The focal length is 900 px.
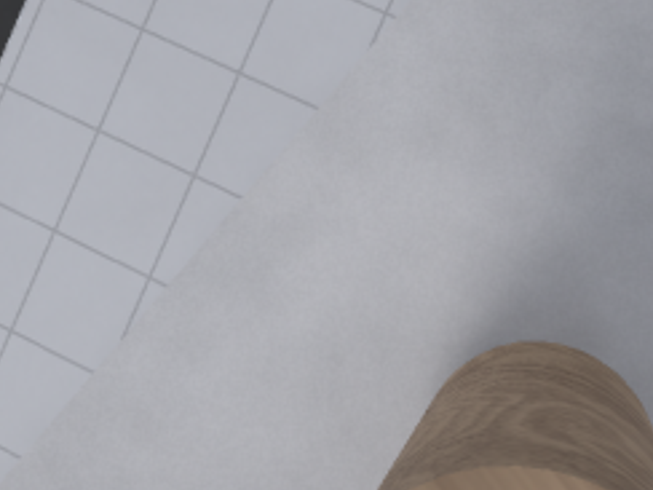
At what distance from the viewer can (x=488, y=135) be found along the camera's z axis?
6.63 inches

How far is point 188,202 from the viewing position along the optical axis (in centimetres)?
18.5

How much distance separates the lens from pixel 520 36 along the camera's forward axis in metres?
0.166

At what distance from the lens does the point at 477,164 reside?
0.169 meters

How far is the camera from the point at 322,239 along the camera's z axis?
0.584 ft

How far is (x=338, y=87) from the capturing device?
6.91 inches

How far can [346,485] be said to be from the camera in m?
0.179

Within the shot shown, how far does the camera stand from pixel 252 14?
18.0 centimetres

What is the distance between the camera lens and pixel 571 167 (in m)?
0.165
